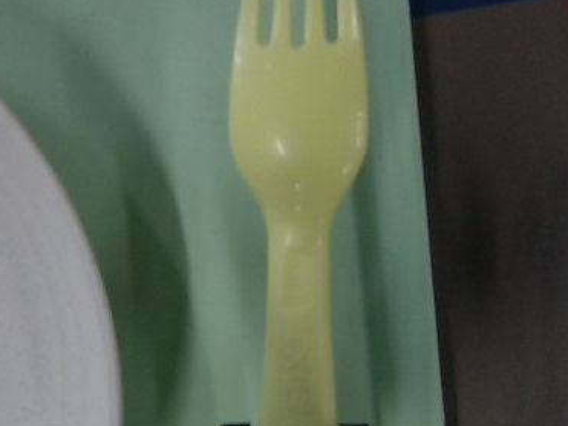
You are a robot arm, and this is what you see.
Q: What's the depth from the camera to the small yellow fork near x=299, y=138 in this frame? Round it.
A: 15 centimeters
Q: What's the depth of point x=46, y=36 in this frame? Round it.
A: 17 centimeters
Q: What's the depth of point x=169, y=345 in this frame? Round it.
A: 18 centimeters
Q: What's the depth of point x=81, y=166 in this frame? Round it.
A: 17 centimeters
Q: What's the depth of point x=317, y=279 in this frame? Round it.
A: 16 centimeters
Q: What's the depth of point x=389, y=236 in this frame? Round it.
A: 18 centimeters
